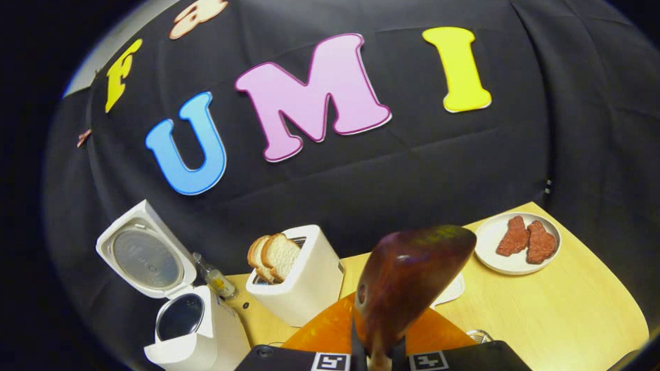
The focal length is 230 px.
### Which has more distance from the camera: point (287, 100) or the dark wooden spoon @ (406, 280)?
point (287, 100)

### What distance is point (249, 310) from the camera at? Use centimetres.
54.6 centimetres

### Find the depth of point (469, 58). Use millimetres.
474 millimetres

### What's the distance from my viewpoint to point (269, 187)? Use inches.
26.6 inches

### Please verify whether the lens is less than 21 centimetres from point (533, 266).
no

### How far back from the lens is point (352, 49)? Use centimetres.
51.1 centimetres

